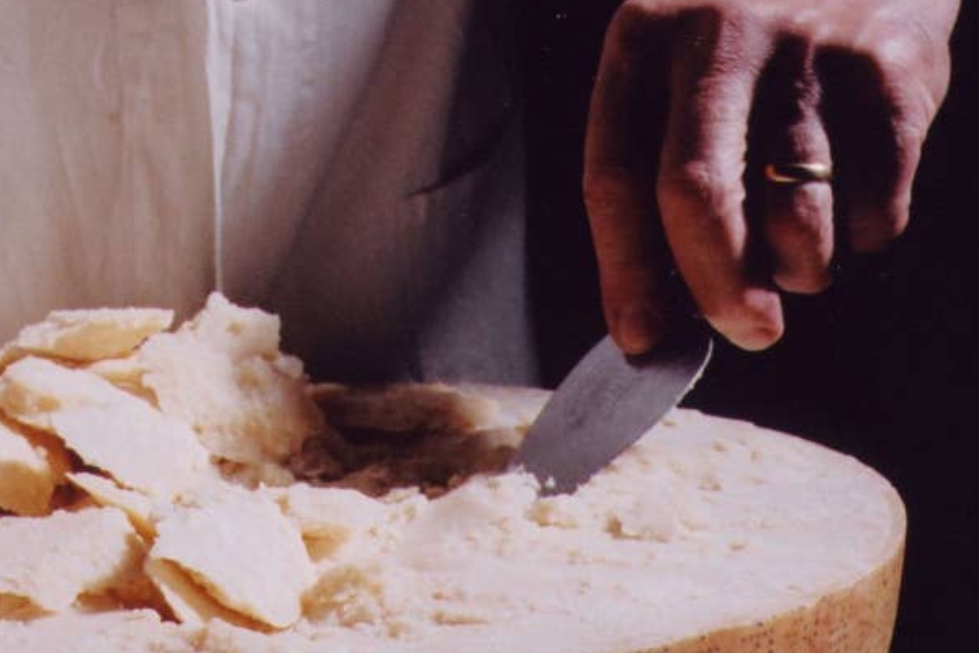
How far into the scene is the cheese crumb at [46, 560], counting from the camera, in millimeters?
736
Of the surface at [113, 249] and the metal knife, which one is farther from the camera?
surface at [113, 249]
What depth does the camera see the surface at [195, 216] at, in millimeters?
989
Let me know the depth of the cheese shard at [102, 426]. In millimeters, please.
793
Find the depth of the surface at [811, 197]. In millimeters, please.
803
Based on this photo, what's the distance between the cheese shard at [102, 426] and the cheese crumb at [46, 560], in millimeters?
75
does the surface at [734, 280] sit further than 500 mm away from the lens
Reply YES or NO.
YES
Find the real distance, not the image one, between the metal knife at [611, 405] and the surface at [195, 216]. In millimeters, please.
237
